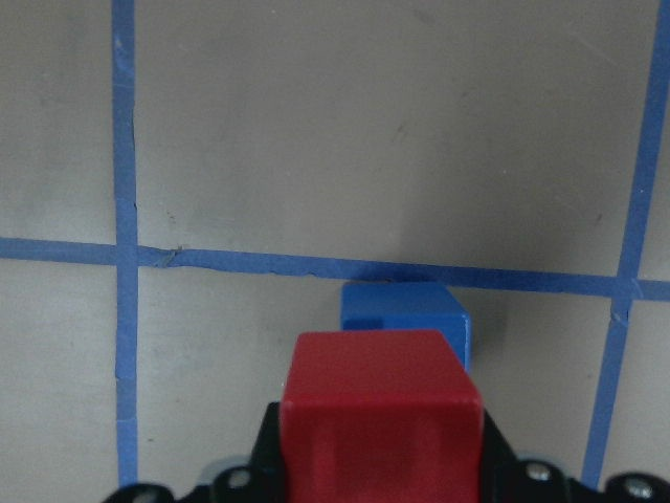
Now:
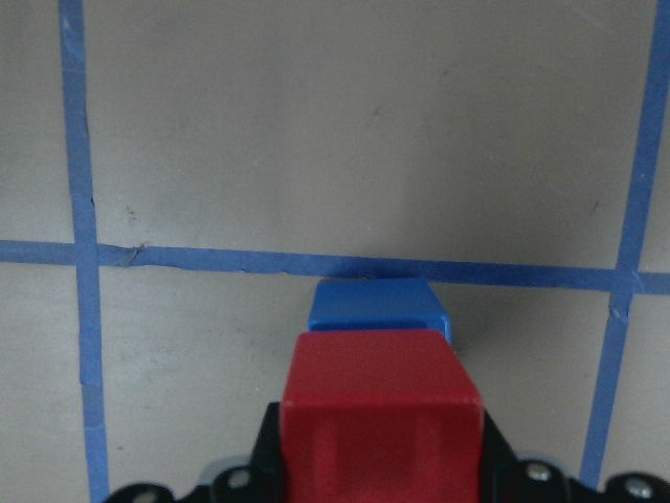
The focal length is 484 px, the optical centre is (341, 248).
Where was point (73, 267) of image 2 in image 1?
[114, 267]
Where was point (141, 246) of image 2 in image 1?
[179, 249]
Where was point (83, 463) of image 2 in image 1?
[114, 455]
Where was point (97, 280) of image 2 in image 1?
[136, 279]
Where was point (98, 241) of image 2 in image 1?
[139, 243]
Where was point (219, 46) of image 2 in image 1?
[258, 67]
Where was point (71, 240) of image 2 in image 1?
[113, 242]
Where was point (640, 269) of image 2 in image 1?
[639, 277]
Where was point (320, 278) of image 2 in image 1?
[345, 280]
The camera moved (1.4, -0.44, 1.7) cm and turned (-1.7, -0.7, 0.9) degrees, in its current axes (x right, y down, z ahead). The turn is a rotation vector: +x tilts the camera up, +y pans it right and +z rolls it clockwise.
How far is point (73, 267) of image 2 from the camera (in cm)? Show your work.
In image 1: (114, 267)
Lens distortion: small
Without the rotation = (114, 267) rotated by (1.7, 0.7, -0.9) degrees = (122, 256)
Shift in x = 122 − 73 = 49 px
Pixels from centre = 122 − 341 = -219 px
Depth = (focal length × move right − pixels from centre × move ahead) ÷ shift = (484 × 1.4 − (-219) × 1.7) ÷ 49 = (677.6 − (-372.3)) ÷ 49 = 1049.9 ÷ 49 = 21.4 cm
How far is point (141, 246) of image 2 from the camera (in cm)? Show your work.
In image 1: (179, 249)
Lens distortion: small
Without the rotation = (179, 249) rotated by (1.7, 0.7, -0.9) degrees = (185, 237)
Shift in x = 185 − 141 = 44 px
Pixels from centre = 185 − 341 = -156 px
Depth = (focal length × move right − pixels from centre × move ahead) ÷ shift = (484 × 1.4 − (-156) × 1.7) ÷ 44 = (677.6 − (-265.2)) ÷ 44 = 942.8 ÷ 44 = 21.4 cm
